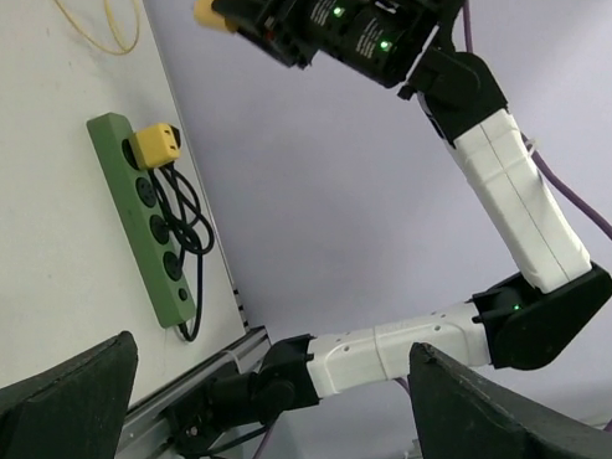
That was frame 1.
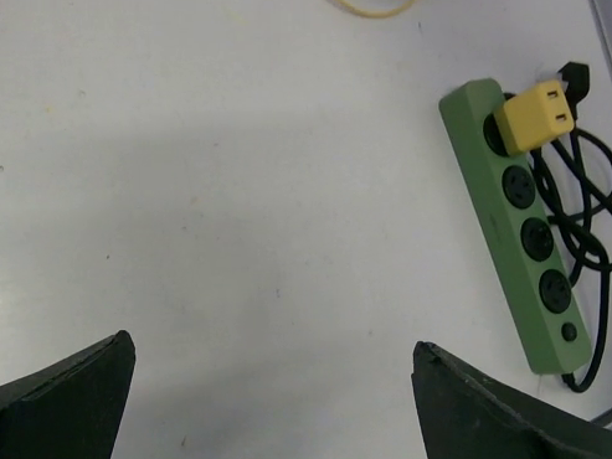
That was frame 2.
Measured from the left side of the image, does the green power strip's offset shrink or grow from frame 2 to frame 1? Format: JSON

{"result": "shrink"}

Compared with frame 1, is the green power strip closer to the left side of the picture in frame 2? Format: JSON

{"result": "no"}

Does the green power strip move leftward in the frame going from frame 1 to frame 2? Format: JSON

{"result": "no"}

